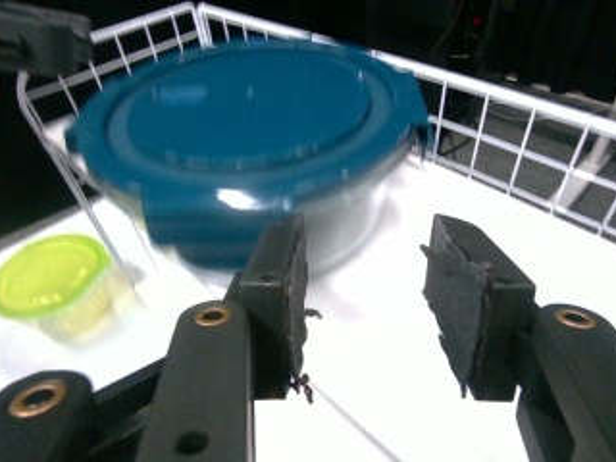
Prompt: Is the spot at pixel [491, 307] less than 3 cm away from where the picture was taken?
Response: No

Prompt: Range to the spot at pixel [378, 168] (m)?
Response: Roughly 0.153 m from the viewpoint.

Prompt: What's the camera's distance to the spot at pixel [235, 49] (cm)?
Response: 23.4 cm.

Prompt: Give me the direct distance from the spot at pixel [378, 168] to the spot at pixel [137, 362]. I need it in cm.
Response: Roughly 34.2 cm in a straight line.

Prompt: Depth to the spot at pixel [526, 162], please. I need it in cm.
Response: Estimated at 160.2 cm.

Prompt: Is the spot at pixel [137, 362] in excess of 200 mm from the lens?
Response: Yes

